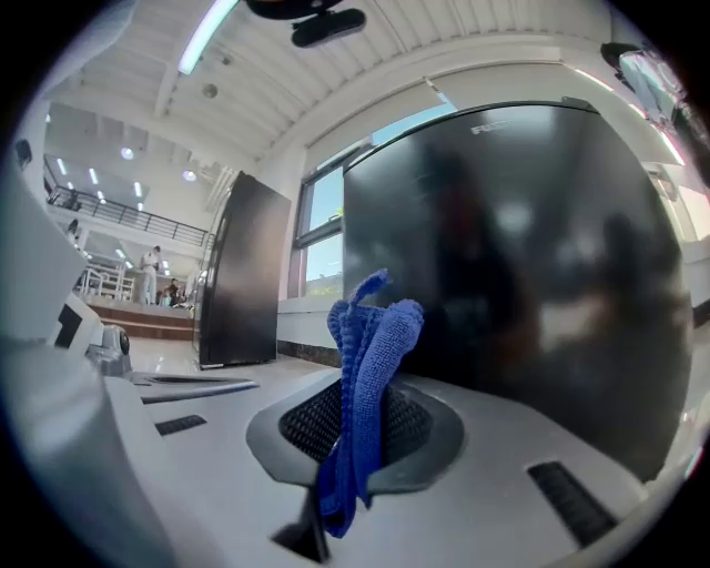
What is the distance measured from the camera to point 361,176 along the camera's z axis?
0.19 m

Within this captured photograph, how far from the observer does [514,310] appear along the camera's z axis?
9.2 cm

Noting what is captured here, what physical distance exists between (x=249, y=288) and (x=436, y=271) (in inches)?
35.99

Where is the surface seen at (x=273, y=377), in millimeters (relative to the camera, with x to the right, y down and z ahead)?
(-357, 385, 606)

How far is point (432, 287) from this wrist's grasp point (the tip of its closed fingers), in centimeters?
8.7

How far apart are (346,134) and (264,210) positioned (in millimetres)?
1402

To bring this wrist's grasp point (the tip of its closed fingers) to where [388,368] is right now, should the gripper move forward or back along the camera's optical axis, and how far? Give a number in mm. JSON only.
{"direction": "back", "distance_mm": 32}

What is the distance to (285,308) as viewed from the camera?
1100mm

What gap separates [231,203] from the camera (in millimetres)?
708

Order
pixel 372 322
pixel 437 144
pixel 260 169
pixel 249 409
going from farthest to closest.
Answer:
pixel 260 169
pixel 249 409
pixel 437 144
pixel 372 322

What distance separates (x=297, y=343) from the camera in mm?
1000

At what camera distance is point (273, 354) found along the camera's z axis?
84.8cm

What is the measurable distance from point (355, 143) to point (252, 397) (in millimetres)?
2024

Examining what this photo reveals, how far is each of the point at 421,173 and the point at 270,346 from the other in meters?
1.00

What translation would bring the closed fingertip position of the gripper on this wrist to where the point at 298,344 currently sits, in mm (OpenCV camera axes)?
(-373, 320, 892)

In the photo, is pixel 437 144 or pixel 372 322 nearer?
pixel 372 322

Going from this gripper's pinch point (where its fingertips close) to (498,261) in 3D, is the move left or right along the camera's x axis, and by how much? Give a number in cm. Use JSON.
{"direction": "right", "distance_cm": 11.0}

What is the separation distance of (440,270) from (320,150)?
2344mm

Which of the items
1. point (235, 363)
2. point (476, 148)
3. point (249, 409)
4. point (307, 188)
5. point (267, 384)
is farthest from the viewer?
point (307, 188)

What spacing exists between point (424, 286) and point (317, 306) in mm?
837

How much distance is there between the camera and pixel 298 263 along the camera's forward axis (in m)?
1.70

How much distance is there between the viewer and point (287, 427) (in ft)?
0.20

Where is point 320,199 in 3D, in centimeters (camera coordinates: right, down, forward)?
(-41.8, -93.7, 166.5)

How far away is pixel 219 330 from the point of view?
0.63 meters

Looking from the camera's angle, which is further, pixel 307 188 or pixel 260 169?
pixel 260 169

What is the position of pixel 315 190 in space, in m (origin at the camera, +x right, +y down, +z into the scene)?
(-0.499, -1.105, 1.749)

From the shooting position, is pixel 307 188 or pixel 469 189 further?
pixel 307 188
